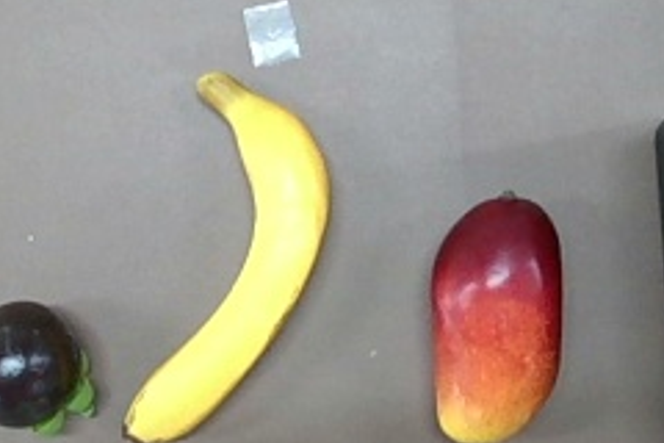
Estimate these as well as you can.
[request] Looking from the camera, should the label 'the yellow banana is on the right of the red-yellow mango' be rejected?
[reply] yes
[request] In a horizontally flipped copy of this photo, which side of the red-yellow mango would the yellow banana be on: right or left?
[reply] right
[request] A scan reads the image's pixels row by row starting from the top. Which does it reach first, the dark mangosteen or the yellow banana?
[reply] the yellow banana
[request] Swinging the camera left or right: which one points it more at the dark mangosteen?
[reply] left
